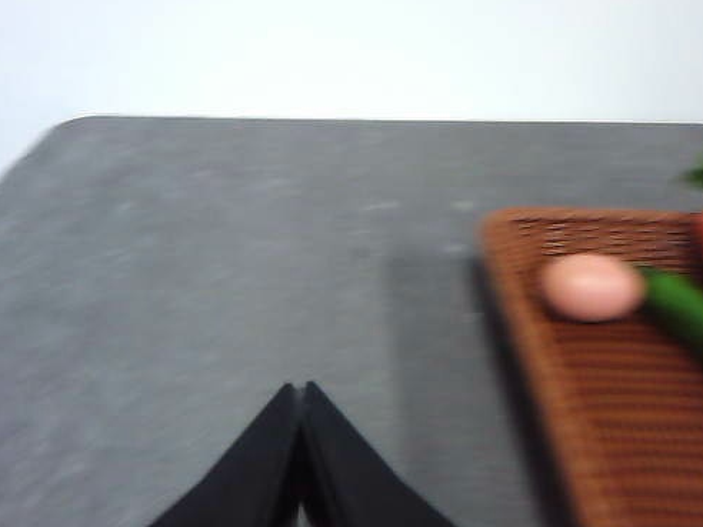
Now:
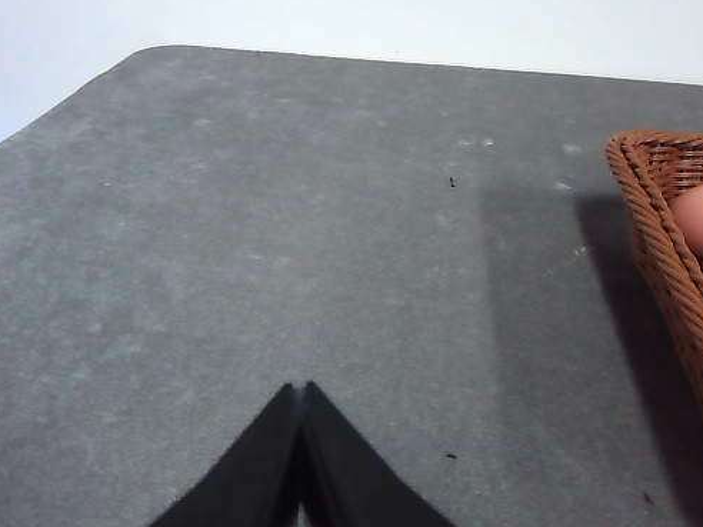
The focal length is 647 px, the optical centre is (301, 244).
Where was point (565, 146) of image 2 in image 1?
[456, 203]
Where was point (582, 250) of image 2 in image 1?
[475, 316]
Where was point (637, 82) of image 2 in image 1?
[518, 124]
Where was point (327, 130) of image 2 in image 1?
[244, 205]
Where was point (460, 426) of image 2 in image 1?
hidden
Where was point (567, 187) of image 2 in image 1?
[461, 249]
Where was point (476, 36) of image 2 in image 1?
[373, 93]
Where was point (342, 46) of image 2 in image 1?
[250, 109]
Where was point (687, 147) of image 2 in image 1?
[550, 221]
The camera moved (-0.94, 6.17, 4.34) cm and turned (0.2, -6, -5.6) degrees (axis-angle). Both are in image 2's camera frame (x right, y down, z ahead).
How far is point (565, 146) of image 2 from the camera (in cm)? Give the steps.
Same point in image 1: (456, 203)
Lens distortion: small
Corrected for the turn = (456, 203) rotated by (-0.2, 6, 5.6) degrees = (533, 223)
Parallax in y = 223 - 146 = 77 px
Pixels from centre = 223 - 244 = -21 px
Depth = (focal length * move down - pixels from centre * move ahead) / parallax = (647 * 6.17 - (-21) * 4.34) / 77 = (3991.99 - (-91.14)) / 77 = 4083.13 / 77 = 53.0 cm
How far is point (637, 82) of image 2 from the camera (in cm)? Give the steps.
Same point in image 1: (518, 124)
Lens distortion: small
Corrected for the turn = (518, 124) rotated by (-0.2, 6, 5.6) degrees = (607, 147)
Parallax in y = 147 - 82 = 65 px
Pixels from centre = 147 - 244 = -97 px
Depth = (focal length * move down - pixels from centre * move ahead) / parallax = (647 * 6.17 - (-97) * 4.34) / 65 = (3991.99 - (-420.98)) / 65 = 4412.97 / 65 = 67.9 cm
